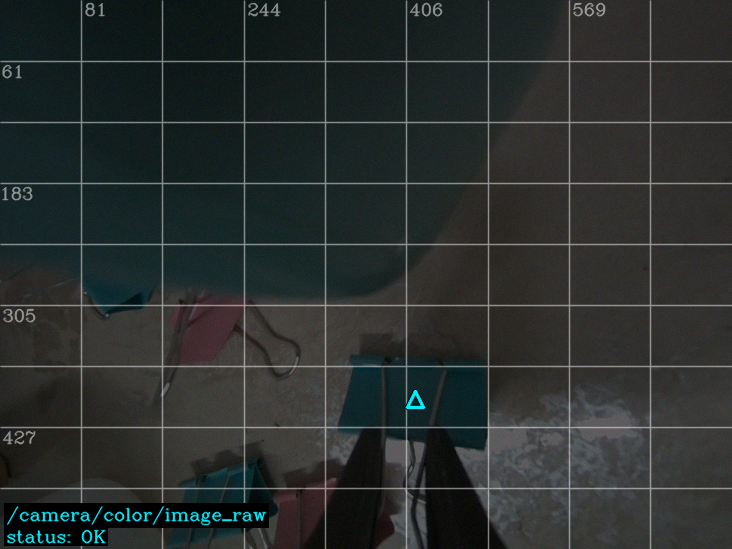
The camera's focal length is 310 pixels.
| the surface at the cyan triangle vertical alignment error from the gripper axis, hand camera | Up 0.3 centimeters. |
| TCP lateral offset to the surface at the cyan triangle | Right 0.3 centimeters. |
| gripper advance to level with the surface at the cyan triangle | 1.5 centimeters. |
